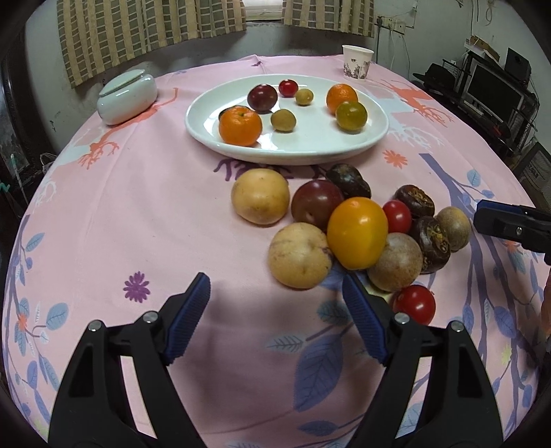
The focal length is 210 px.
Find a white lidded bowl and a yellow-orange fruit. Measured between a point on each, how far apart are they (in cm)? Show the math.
White lidded bowl: at (127, 96), depth ≈ 27.2 cm
Yellow-orange fruit: at (357, 232), depth ≈ 10.6 cm
Difference in the image plane ≈ 39.6 cm
Depth difference = 27.2 - 10.6 = 16.6 cm
Straight-line distance = √(difference in the image plane² + depth difference²) = √(39.6² + 16.6²) = 42.9 cm
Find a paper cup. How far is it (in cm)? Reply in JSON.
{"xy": [357, 62], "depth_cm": 34.2}
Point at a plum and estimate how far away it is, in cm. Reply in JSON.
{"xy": [317, 204], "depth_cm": 14.0}
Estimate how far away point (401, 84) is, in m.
0.395
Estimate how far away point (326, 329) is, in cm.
11.8
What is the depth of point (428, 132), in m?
0.260
